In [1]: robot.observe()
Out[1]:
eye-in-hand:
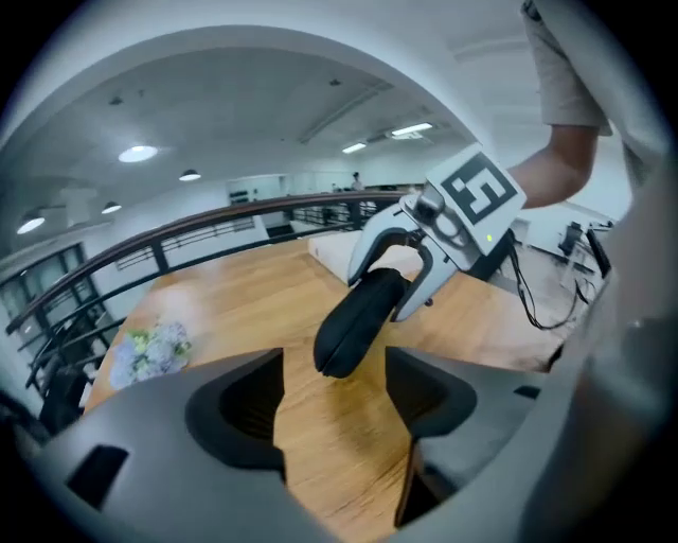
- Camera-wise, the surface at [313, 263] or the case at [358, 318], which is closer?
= case at [358, 318]
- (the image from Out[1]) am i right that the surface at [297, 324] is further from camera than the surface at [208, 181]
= no
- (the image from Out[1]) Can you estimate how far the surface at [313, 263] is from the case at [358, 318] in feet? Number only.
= 1.3
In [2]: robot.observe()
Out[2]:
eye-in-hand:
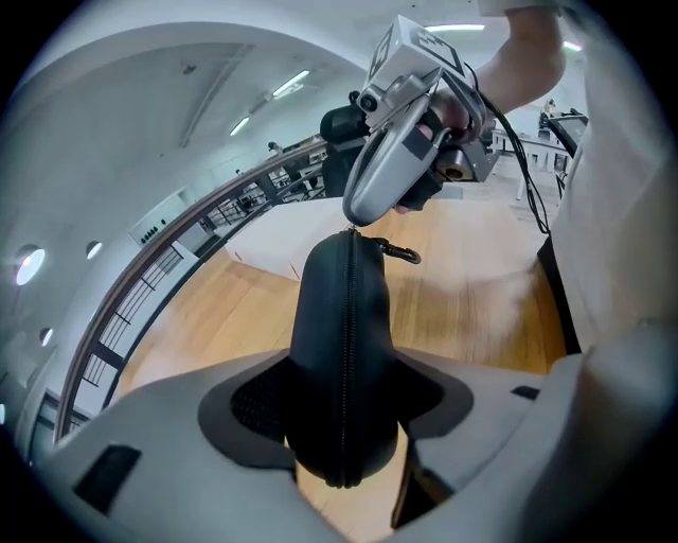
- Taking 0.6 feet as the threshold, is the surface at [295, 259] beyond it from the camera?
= yes
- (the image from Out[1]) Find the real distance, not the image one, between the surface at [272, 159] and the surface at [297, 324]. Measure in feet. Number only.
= 17.6
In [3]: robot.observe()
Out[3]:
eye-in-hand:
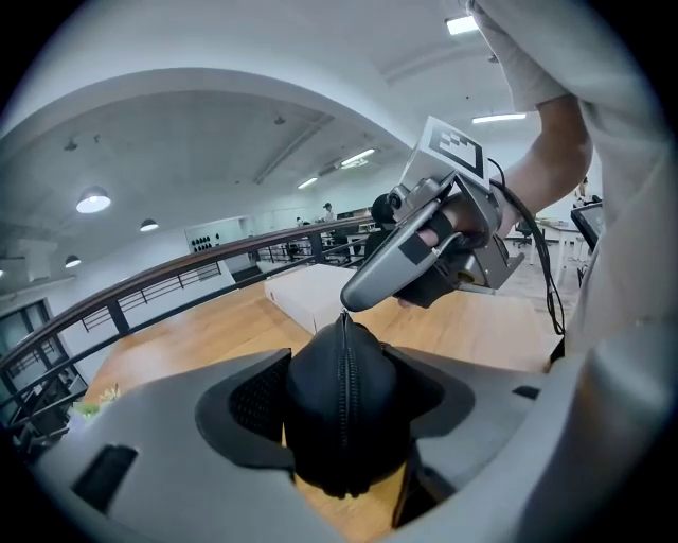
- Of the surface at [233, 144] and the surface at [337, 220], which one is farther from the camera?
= surface at [233, 144]
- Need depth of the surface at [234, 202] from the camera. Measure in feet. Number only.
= 13.6
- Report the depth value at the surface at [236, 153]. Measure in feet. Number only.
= 9.0
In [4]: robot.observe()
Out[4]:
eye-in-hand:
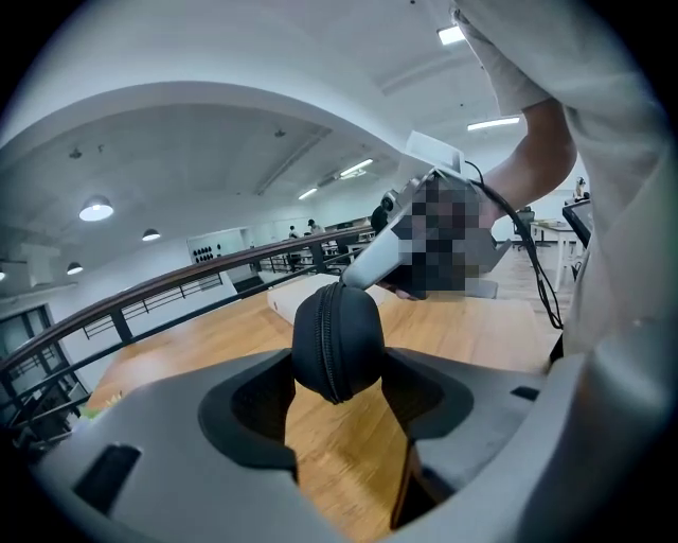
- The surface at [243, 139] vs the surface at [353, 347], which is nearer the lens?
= surface at [353, 347]
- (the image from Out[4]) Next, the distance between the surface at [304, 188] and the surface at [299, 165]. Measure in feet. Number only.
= 4.3
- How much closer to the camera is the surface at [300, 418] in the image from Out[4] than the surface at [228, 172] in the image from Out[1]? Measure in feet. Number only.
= 11.2
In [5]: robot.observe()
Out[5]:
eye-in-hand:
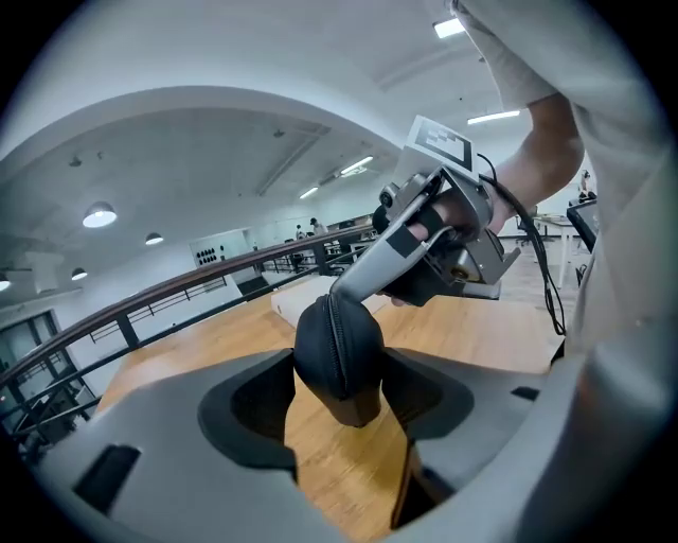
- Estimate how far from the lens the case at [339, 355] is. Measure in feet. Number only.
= 0.3
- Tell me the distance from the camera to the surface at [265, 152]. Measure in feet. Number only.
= 9.1
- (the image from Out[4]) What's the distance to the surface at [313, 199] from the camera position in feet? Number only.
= 17.6
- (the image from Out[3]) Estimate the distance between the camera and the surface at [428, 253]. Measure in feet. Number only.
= 0.3
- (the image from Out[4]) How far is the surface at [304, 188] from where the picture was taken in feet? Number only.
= 16.2
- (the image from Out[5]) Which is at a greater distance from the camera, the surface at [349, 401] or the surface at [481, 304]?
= surface at [481, 304]
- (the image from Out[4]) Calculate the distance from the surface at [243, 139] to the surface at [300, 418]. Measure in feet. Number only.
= 12.1
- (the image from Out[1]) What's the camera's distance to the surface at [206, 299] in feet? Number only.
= 1.2
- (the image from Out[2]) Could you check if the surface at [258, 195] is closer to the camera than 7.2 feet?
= no
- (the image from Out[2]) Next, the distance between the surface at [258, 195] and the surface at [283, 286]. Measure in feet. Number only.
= 11.4
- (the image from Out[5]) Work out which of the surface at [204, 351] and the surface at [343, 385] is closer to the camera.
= surface at [343, 385]
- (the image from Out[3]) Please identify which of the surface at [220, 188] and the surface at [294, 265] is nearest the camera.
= surface at [294, 265]
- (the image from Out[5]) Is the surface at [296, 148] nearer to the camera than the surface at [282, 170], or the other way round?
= surface at [296, 148]
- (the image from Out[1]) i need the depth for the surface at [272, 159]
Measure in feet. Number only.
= 13.1
